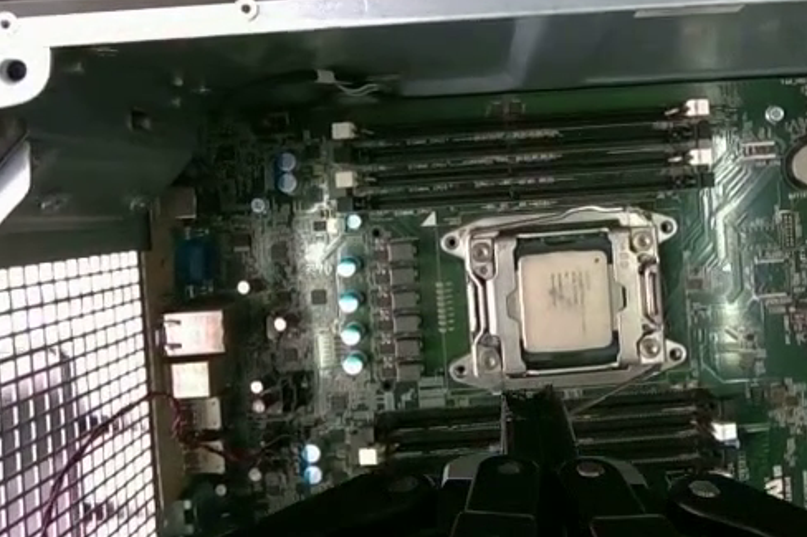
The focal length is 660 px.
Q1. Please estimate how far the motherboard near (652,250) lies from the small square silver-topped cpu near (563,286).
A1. about 1.7 inches

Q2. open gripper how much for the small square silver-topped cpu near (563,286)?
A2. about 1.5 inches

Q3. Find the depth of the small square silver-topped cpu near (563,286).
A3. about 10.9 inches

